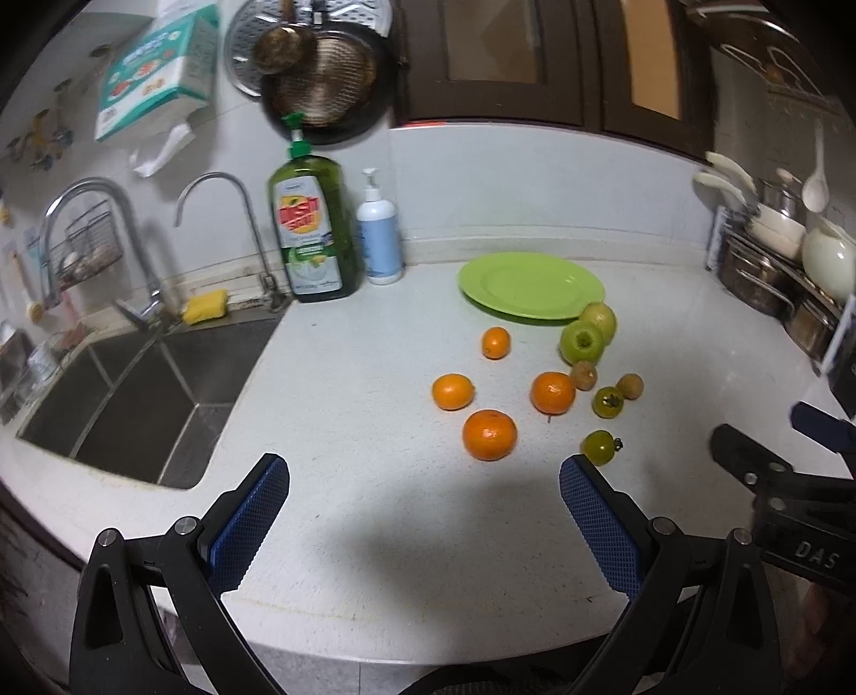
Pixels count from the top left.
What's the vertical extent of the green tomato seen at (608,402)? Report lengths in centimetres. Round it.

3 centimetres

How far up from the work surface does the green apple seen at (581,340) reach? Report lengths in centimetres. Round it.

5 centimetres

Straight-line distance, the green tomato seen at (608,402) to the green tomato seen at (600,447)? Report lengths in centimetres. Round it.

5 centimetres

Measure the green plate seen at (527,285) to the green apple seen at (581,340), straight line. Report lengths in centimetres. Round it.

19 centimetres

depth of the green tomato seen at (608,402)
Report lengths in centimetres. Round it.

26 centimetres

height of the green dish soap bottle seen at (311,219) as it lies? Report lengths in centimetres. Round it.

22 centimetres

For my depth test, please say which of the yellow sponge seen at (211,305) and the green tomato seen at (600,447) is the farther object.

the yellow sponge

